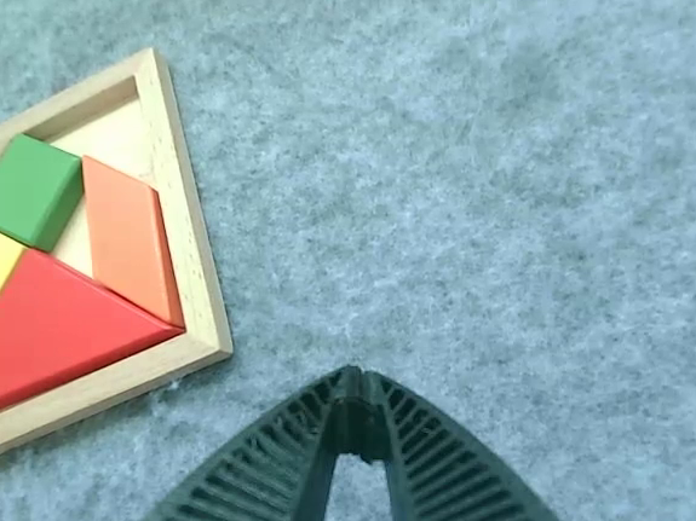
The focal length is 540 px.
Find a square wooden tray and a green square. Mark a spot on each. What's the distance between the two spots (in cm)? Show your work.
Square wooden tray: pixel (118, 116), depth ≈ 20.3 cm
Green square: pixel (39, 189), depth ≈ 19.1 cm
Gap across the image ≈ 3.6 cm
Depth gap = 20.3 − 19.1 = 1.2 cm
Straight-line distance = √(gap across the image² + depth gap²) = √(3.6² + 1.2²) = 3.8 cm
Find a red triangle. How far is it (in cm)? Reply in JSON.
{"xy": [63, 326], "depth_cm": 17.4}
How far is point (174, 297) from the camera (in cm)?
16.8
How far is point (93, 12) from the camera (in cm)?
22.6
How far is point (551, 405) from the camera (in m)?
0.140
